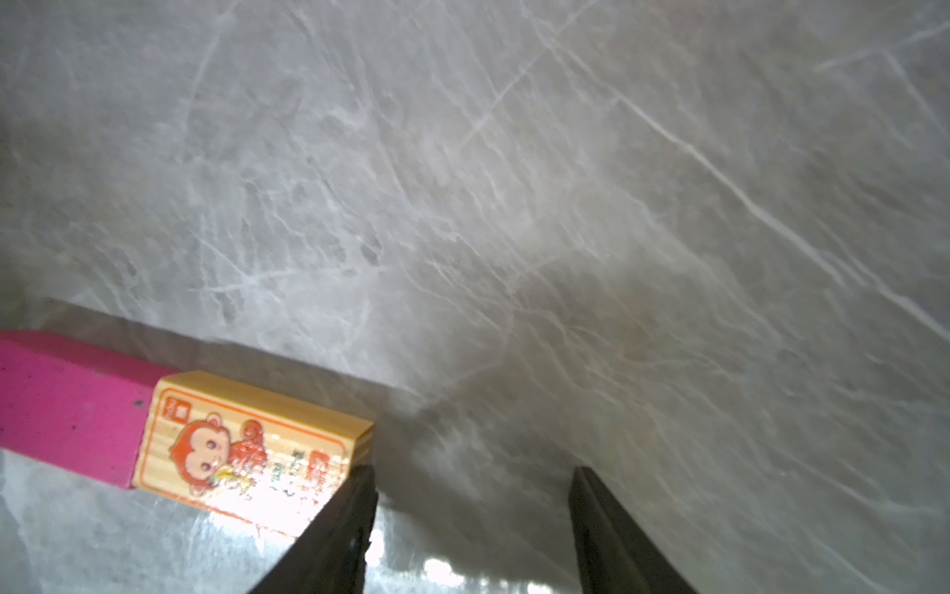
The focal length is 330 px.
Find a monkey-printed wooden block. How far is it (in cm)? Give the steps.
Location: (245, 452)
Edge pixels: (146, 422), (342, 482)
Span in pixels = √((342 - 146)² + (482 - 422)²) = 205 px
Actual span ≈ 5.8 cm
Distance = focal length · actual span / span in pixels = 330 · 5.8 / 205 = 9.3 cm
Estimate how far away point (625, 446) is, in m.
0.099
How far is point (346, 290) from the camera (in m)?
0.107
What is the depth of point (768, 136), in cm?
10.1
